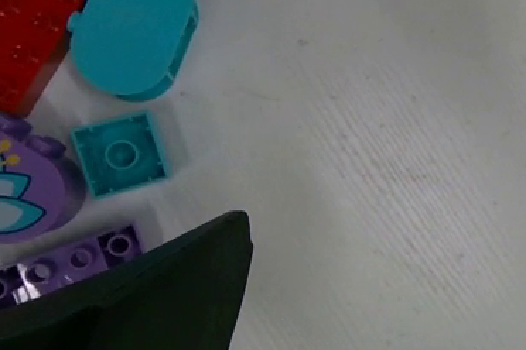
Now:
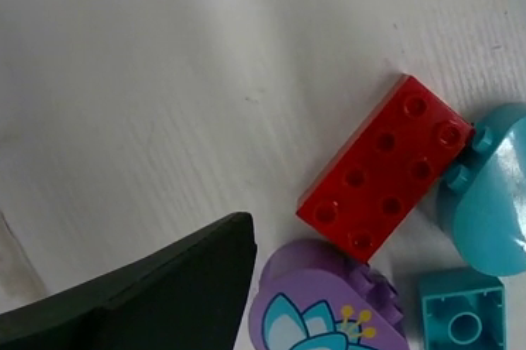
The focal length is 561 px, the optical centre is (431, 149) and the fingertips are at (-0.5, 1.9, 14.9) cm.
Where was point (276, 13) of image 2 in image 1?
out of view
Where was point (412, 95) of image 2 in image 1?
out of view
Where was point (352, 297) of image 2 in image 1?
out of view
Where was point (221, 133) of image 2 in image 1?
out of view
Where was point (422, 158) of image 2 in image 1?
[41, 13]
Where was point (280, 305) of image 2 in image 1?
out of view
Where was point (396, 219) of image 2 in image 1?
[32, 68]
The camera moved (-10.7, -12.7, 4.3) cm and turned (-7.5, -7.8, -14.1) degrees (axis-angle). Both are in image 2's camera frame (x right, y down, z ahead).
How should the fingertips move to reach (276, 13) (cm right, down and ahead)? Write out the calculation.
Same point in image 1: out of view, so can't triangulate
Depth by eye ≈ 20.1 cm
Right of the camera = (x - centre x) * depth / focal length = (276 - 431) * 20.1 / 561 = -5.6 cm
Down from the camera = (y - centre y) * depth / focal length = (13 - 149) * 20.1 / 561 = -4.9 cm
Offset = (right, down, depth) - fingertips = (-5.6, -4.9, 20.1) - (-0.5, 1.9, 14.9) = (-5.1, -6.8, 5.2) cm
Is that point where the fingertips would close? no
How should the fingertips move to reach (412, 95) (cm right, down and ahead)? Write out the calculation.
Same point in image 1: out of view, so can't triangulate
Depth by eye ≈ 19.3 cm
Right of the camera = (x - centre x) * depth / focal length = (412 - 431) * 19.3 / 561 = -0.7 cm
Down from the camera = (y - centre y) * depth / focal length = (95 - 149) * 19.3 / 561 = -1.9 cm
Offset = (right, down, depth) - fingertips = (-0.7, -1.9, 19.3) - (-0.5, 1.9, 14.9) = (-0.2, -3.8, 4.4) cm
Is that point where the fingertips would close? no
